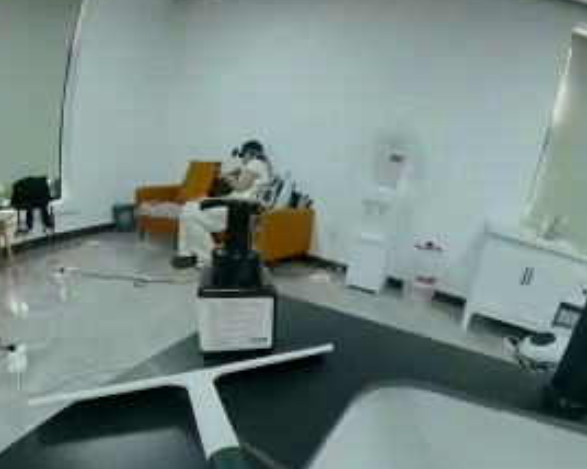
| pixel (515, 244) observed depth | 1.9 meters |
| estimated depth of pixel (432, 185) | 2.7 meters |
| measured depth of pixel (156, 187) | 3.7 meters |
| farther target (pixel (524, 404), pixel (404, 165)) | Pixel (404, 165) |
| measured depth of pixel (585, 84) | 2.0 meters |
